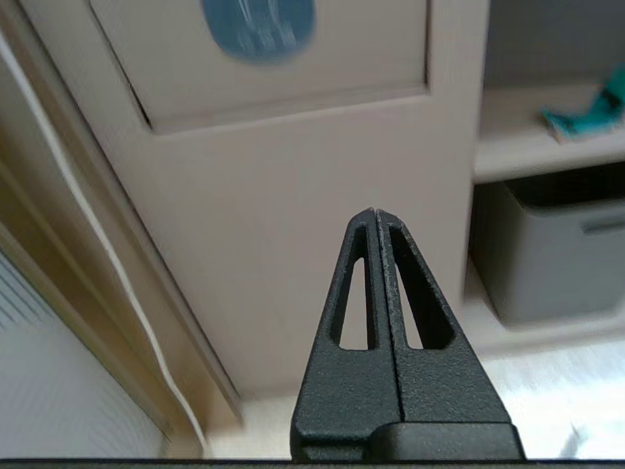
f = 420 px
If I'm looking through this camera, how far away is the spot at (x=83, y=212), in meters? 0.419 meters
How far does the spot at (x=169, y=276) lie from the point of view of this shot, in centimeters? 58.2 centimeters
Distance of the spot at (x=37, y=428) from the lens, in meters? 0.454 meters
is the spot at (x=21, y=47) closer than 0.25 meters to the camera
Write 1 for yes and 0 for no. 0
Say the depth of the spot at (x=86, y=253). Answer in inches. 19.3 inches
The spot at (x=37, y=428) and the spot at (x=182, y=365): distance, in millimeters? 217 millimeters
